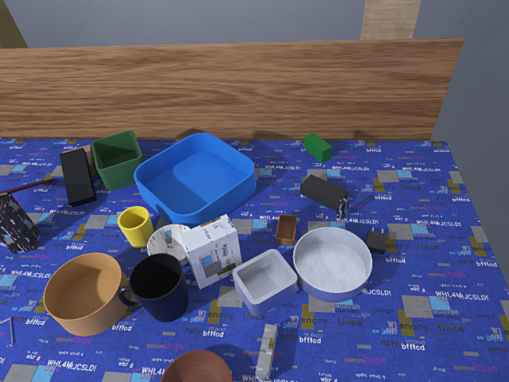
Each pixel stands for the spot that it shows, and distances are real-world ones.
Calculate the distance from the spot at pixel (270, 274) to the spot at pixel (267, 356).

6.4 inches

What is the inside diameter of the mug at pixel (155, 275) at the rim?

3.4 inches

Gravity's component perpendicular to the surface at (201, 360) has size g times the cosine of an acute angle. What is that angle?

46 degrees

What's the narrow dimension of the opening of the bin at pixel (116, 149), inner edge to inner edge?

3.9 inches

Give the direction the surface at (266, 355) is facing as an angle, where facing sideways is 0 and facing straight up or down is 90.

90 degrees

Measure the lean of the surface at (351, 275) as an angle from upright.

90 degrees

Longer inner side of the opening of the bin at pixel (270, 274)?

3.2 inches

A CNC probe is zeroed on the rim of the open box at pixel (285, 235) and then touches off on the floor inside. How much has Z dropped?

0.7 inches

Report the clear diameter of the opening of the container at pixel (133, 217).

2.2 inches

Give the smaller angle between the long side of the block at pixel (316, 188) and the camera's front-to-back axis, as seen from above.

47 degrees

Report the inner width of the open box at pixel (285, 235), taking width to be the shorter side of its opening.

1.4 inches

